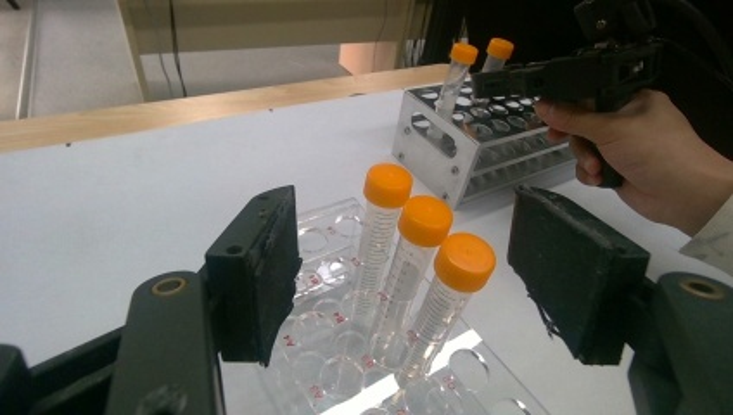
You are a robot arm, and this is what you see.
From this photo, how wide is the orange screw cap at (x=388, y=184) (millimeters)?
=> 21
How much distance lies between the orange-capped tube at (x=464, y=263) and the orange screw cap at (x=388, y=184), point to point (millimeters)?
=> 49
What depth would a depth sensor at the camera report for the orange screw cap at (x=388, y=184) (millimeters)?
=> 163
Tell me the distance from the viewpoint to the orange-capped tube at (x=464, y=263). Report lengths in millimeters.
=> 134
